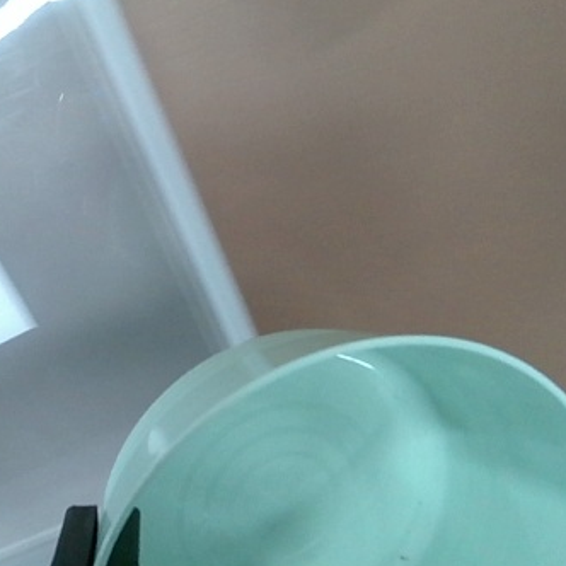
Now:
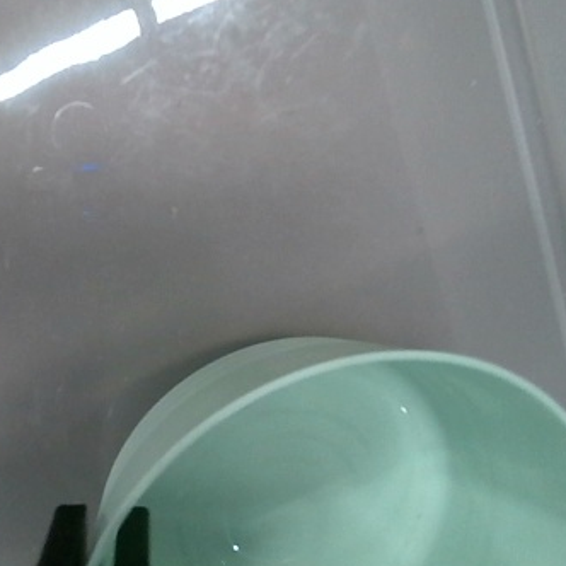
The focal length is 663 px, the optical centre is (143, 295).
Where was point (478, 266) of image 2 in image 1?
[89, 185]
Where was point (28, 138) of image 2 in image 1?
out of view
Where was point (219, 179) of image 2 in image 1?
out of view
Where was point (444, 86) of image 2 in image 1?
[53, 94]
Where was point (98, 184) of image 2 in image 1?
out of view
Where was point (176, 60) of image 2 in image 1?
out of view
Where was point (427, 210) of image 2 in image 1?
[56, 158]
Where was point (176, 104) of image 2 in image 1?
out of view
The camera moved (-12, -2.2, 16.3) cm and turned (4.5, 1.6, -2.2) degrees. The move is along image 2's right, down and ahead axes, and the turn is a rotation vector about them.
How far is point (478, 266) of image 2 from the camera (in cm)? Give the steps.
Same point in image 1: (89, 185)
Lens distortion: small
Without the rotation = (89, 185) rotated by (-4.5, -1.6, 2.2) degrees = (74, 235)
Disparity in x = 74 - 478 = -404 px
Pixels from centre = 74 - 143 = -69 px
Depth = (focal length * move right - pixels from centre * move ahead) / disparity = (663 * (-12) - (-69) * 16.3) / (-404) = (-7956 - (-1124.7)) / (-404) = -6831.3 / (-404) = 16.9 cm
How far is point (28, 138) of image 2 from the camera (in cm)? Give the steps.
Same point in image 1: out of view, so can't triangulate
Depth by eye ~ 15.4 cm
